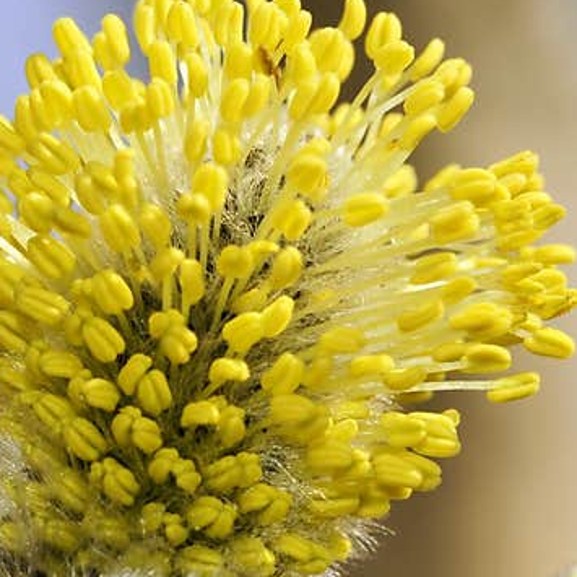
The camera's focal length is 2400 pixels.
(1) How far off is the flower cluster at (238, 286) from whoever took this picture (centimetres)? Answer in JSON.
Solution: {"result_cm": 9.1}
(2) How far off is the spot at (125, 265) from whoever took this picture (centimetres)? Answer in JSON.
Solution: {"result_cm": 9.1}
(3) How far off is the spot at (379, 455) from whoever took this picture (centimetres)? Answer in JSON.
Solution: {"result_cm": 9.1}
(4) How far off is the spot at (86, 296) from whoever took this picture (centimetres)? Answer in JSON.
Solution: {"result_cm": 9.0}
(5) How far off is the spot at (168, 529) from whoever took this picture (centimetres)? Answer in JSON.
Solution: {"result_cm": 8.9}
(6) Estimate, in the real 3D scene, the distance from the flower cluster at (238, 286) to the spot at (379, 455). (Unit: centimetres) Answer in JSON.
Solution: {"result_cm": 0.8}
